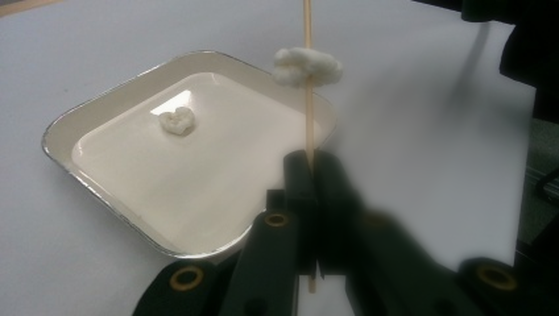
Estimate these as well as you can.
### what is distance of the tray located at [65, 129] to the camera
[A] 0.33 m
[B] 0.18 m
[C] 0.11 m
B

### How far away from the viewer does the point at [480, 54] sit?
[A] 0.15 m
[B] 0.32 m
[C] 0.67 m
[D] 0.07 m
B

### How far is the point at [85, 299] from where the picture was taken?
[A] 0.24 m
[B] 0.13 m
B

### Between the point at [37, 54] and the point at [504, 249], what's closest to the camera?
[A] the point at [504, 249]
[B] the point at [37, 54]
A

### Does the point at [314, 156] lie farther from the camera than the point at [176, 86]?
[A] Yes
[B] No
B

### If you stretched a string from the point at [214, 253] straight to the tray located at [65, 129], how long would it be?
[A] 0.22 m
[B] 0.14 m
B

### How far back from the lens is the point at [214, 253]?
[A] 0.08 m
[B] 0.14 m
B

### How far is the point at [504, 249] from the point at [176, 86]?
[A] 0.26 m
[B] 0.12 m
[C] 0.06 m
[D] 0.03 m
A

